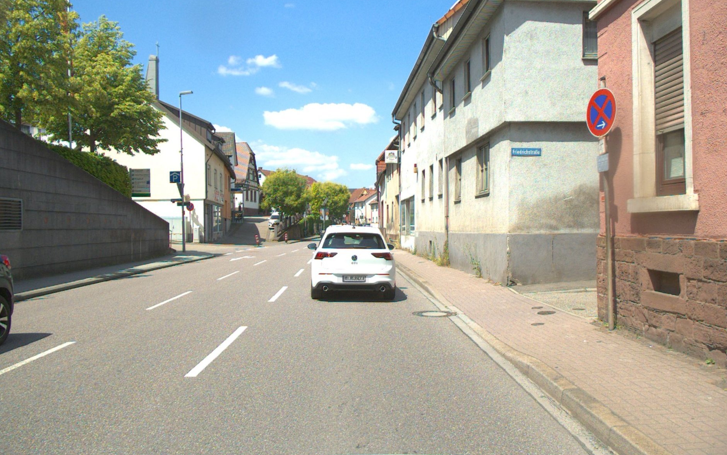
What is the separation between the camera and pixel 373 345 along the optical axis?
7.94m

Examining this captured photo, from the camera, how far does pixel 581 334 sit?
7.95m

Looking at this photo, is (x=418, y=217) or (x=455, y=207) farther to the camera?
(x=418, y=217)

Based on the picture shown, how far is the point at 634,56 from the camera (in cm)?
752

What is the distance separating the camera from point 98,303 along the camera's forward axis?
12416mm

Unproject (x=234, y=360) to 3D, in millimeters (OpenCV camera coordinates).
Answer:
(-1445, 1414, 7011)

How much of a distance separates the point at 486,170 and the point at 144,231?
17275 millimetres

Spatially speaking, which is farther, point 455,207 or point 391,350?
point 455,207

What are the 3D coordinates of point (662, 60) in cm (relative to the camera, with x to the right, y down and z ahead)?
(347, -185, 721)

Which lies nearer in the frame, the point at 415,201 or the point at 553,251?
the point at 553,251

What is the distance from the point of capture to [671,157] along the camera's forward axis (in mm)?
7261

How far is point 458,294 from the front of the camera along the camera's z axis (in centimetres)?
1321

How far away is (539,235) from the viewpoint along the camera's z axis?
13213mm

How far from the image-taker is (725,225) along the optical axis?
19.1ft

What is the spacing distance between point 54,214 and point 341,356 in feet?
49.0

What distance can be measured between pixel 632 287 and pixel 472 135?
900 centimetres

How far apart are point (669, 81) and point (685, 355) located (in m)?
2.95

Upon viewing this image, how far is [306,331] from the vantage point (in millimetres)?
8981

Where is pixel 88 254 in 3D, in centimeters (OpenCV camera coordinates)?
(-939, 86, 2145)

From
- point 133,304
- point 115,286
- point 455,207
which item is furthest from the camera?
point 455,207

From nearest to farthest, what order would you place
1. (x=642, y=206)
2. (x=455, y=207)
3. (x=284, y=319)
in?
1. (x=642, y=206)
2. (x=284, y=319)
3. (x=455, y=207)

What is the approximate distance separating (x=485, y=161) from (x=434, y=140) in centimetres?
739

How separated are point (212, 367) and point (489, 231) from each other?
9.49 meters
